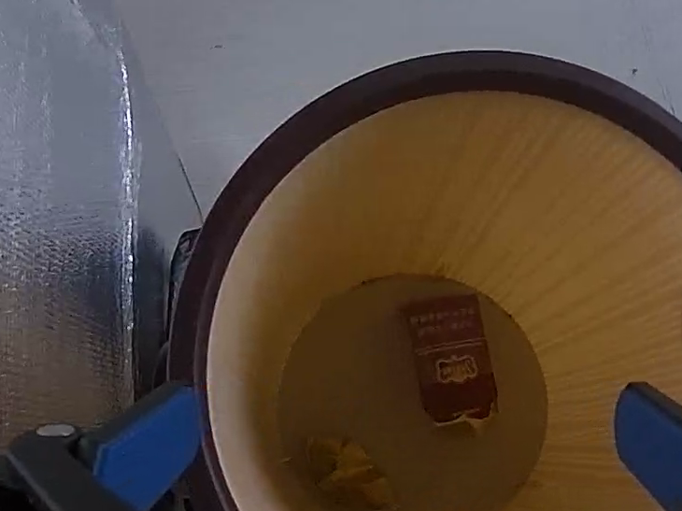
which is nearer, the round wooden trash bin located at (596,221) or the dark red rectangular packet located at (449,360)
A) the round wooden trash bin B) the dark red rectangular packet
A) the round wooden trash bin
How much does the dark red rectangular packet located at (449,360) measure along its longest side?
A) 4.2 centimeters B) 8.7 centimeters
B) 8.7 centimeters
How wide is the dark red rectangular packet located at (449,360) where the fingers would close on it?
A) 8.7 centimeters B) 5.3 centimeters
B) 5.3 centimeters
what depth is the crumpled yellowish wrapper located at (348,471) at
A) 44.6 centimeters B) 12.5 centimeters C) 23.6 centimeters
A) 44.6 centimeters
